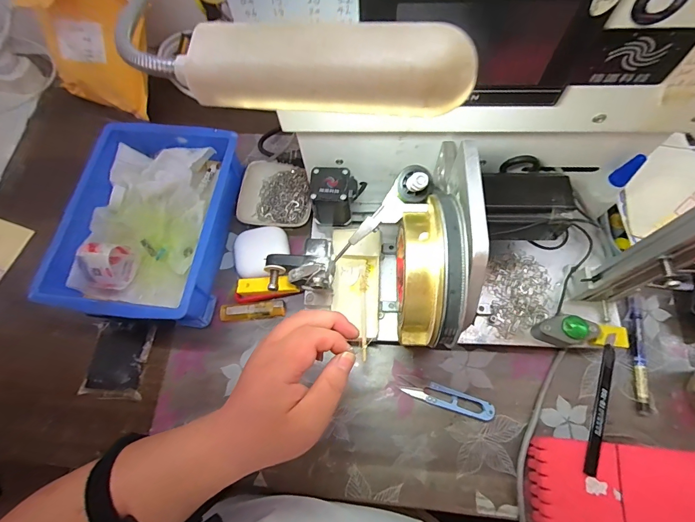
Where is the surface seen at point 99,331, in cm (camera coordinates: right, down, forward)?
(-30.8, 8.7, 45.9)

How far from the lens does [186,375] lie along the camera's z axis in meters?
0.438

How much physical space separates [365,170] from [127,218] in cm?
30.0

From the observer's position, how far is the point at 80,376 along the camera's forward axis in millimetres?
434

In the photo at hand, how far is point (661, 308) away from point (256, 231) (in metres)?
0.490

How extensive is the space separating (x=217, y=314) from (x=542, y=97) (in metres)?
0.394

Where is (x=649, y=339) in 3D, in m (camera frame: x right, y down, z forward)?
(0.337, 0.087, 0.412)

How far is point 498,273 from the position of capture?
1.404ft

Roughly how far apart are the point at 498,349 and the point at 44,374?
0.534 m

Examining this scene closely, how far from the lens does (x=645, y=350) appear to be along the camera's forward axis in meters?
0.406

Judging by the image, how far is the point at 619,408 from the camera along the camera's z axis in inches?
15.48

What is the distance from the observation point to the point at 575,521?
13.25 inches

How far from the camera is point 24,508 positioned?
289 millimetres

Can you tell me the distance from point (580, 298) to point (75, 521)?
1.632 ft

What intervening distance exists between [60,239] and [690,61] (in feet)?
1.893

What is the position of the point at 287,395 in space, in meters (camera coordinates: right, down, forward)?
(-0.040, 0.089, 0.245)

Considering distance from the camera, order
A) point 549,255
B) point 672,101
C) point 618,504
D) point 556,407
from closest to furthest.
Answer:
point 672,101 → point 618,504 → point 556,407 → point 549,255

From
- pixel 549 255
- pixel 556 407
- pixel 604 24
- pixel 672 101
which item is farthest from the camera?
pixel 549 255

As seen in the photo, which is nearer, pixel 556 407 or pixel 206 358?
pixel 556 407

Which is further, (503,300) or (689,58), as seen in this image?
(503,300)

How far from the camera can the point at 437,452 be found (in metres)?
0.386

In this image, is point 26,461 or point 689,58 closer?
point 689,58

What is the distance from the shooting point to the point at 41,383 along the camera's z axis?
1.430 feet
